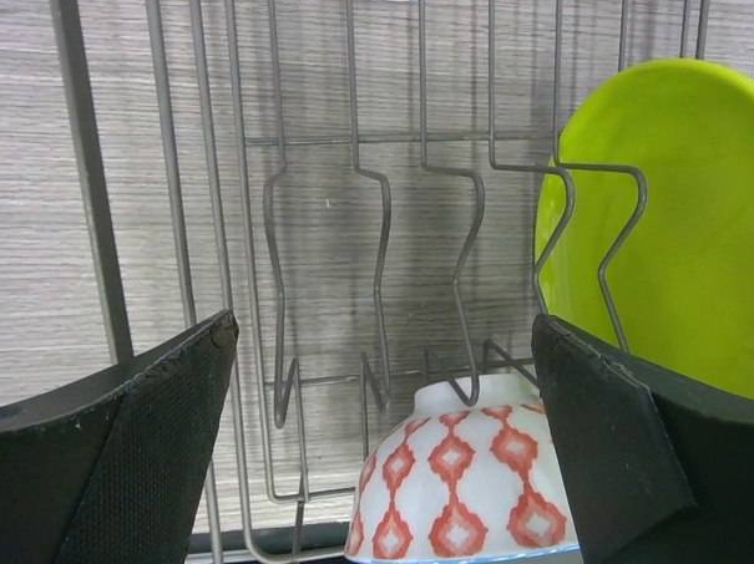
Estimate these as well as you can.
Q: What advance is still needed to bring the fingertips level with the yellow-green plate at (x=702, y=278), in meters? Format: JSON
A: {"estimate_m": 0.020}
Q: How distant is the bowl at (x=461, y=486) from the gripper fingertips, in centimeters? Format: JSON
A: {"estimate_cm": 5.2}
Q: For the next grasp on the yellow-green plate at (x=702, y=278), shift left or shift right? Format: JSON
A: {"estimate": "right"}
